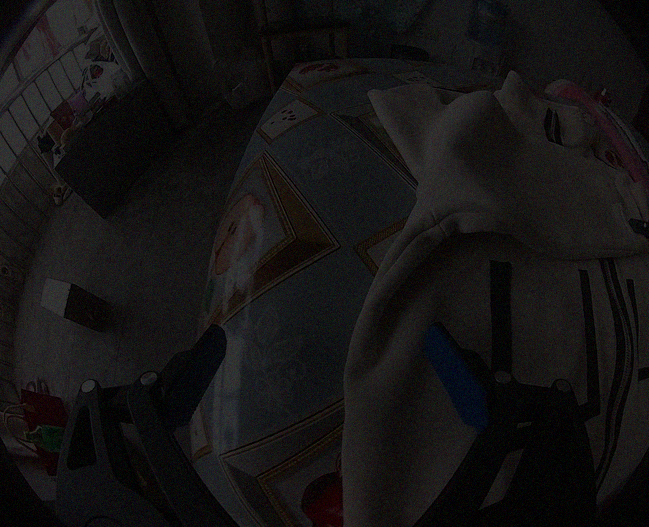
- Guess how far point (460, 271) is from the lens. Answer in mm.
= 137
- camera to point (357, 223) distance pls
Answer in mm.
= 164
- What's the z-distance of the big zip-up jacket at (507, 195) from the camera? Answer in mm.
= 141
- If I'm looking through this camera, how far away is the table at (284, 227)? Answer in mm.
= 167
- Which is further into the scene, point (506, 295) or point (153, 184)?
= point (153, 184)
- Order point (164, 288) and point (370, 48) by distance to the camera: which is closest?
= point (164, 288)
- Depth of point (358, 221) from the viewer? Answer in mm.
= 164
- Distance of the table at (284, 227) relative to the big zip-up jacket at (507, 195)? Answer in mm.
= 163
